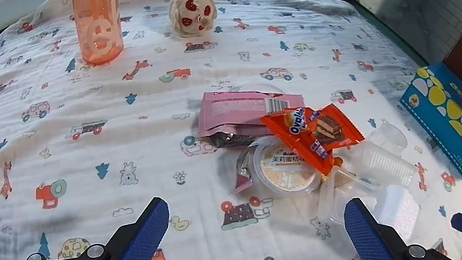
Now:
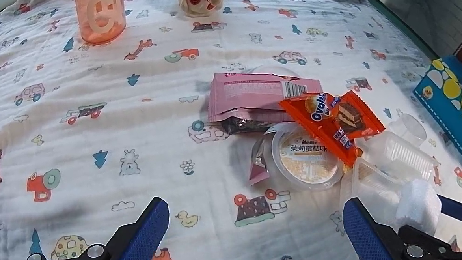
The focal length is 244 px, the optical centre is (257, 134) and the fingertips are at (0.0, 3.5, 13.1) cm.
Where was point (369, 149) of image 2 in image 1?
[350, 158]
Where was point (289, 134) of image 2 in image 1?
[271, 146]
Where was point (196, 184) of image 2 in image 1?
[187, 193]
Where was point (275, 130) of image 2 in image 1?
[257, 143]
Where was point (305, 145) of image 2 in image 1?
[286, 156]
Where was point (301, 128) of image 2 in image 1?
[280, 141]
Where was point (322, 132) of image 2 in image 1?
[299, 144]
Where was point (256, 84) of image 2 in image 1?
[240, 101]
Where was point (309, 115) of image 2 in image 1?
[288, 129]
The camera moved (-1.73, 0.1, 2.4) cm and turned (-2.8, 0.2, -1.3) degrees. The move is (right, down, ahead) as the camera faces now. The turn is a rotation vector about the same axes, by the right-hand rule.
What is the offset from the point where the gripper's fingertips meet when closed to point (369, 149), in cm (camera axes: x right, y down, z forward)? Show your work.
Same point in image 1: (350, 158)
Lens distortion: too large to triangulate
Depth by eye: about 25.4 cm
Right of the camera: about 12.6 cm
Down from the camera: about 1.6 cm
From the fingertips = (right, down, depth) - fingertips = (12.6, 1.6, 25.4) - (0.0, 3.5, 13.1) = (12.6, -1.9, 12.3) cm
Would the fingertips close on that exact spot? no
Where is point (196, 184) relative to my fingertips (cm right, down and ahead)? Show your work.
Same point in image 1: (187, 193)
Lens distortion: too large to triangulate
Depth by eye: about 20.8 cm
Right of the camera: about -5.4 cm
Down from the camera: about 4.4 cm
From the fingertips = (right, down, depth) - fingertips = (-5.4, 4.4, 20.8) - (0.0, 3.5, 13.1) = (-5.4, 0.9, 7.7) cm
Would the fingertips close on that exact spot? no
